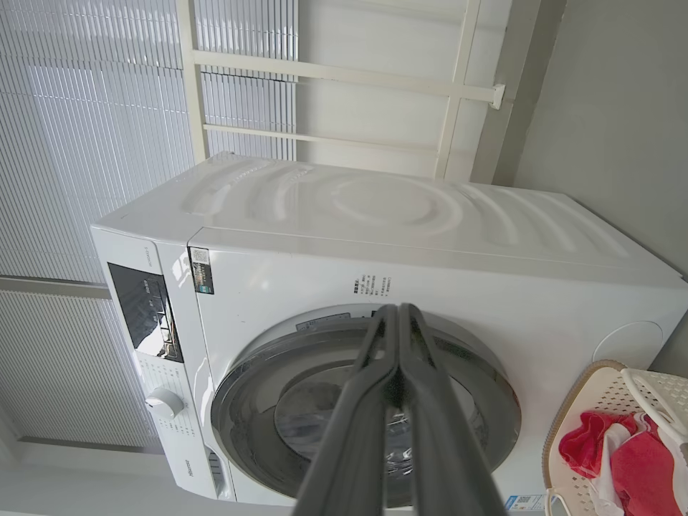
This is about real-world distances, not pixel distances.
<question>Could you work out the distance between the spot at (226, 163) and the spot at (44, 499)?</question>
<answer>241 cm</answer>
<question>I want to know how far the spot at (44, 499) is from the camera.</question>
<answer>196 cm</answer>
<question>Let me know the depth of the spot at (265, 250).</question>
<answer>45 cm</answer>
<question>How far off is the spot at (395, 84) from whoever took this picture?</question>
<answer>117 cm</answer>
